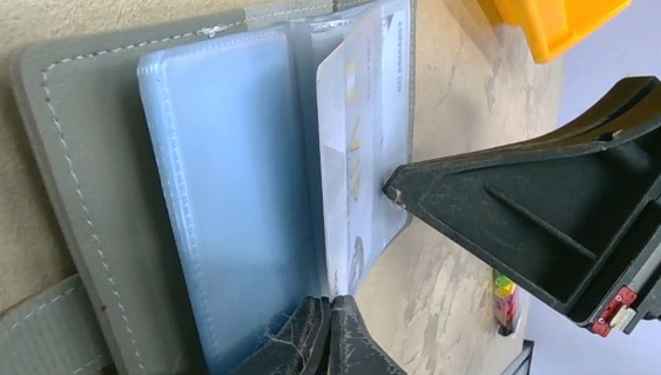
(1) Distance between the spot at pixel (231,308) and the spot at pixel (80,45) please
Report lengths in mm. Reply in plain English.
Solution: It comes to 60mm.
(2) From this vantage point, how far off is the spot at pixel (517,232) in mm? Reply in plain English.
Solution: The camera is 187mm from the spot at pixel (517,232).
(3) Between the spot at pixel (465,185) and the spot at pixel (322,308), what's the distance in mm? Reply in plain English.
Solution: 84mm
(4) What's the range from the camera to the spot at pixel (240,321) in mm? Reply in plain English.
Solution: 116mm, roughly.
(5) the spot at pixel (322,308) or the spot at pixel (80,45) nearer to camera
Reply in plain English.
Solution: The spot at pixel (80,45) is nearer.
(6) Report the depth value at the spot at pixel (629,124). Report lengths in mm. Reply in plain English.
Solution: Estimated at 178mm.
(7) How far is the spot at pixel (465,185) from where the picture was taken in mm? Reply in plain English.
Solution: It's roughly 185mm from the lens.
